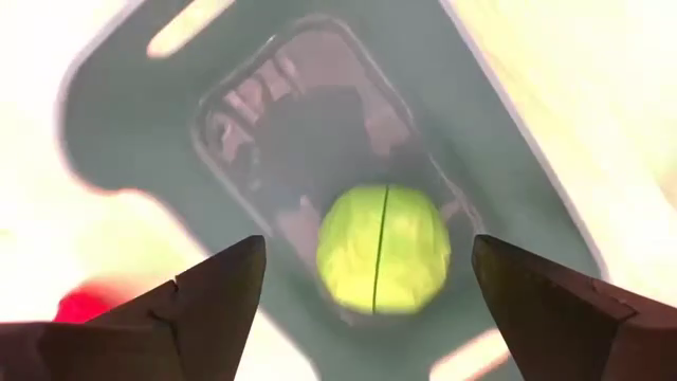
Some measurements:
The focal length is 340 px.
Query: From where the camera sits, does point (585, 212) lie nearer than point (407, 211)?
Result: Nope
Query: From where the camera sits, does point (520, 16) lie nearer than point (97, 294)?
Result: Yep
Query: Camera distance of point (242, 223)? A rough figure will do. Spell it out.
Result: One hundred fifty-seven millimetres
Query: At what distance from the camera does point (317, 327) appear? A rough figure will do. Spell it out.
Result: One hundred seventy-one millimetres
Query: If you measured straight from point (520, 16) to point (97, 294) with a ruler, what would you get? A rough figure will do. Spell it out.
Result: Two hundred twenty-seven millimetres
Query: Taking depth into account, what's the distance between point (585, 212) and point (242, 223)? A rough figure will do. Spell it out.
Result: One hundred sixty millimetres
